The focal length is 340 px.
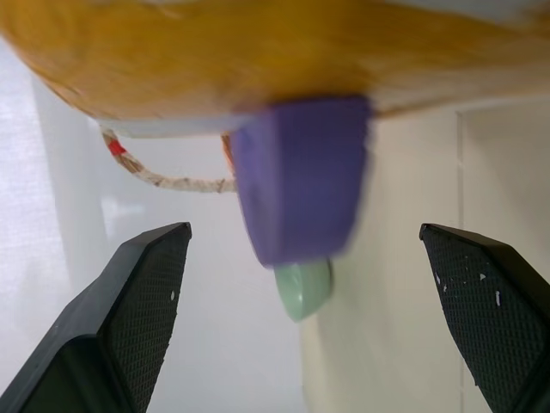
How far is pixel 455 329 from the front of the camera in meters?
0.086

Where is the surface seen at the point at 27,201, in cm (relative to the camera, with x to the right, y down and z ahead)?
(-40.3, -1.0, 54.3)

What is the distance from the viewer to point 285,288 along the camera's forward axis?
49.5 centimetres

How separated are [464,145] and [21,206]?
0.624 meters

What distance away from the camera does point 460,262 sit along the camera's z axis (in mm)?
85

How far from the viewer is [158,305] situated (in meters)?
0.077

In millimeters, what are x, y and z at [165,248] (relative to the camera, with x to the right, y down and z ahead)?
(-27, 10, 83)

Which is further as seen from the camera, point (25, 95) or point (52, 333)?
point (25, 95)

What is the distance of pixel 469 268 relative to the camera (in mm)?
81

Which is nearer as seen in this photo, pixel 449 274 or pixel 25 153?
pixel 449 274

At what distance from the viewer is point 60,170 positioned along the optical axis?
0.549 m

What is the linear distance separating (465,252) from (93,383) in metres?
0.085

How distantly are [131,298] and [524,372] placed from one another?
2.95 inches

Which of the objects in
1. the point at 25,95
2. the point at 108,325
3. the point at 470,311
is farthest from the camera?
the point at 25,95

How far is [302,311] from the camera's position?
0.429 m

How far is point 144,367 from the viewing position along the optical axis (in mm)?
70

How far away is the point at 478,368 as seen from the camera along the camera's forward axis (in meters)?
0.076

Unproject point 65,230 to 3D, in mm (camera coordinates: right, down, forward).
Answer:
(-354, 38, 567)

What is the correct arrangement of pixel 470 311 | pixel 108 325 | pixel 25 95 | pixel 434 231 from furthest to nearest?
pixel 25 95 → pixel 434 231 → pixel 470 311 → pixel 108 325

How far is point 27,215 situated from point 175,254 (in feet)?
1.945

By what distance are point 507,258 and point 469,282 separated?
0.41 inches

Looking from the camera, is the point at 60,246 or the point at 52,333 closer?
the point at 52,333

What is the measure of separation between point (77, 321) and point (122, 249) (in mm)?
20
